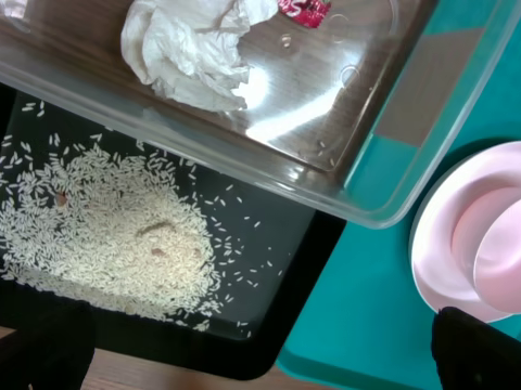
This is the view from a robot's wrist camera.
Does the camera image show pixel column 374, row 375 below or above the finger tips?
In the camera image, pixel column 374, row 375 is below the finger tips.

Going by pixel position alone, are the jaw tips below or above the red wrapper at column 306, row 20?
The jaw tips appear below the red wrapper at column 306, row 20 in the picture.

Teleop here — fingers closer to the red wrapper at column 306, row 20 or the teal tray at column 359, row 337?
The red wrapper — that one's closer.

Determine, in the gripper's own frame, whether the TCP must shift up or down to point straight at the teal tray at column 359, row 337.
It's down in the gripper's frame.

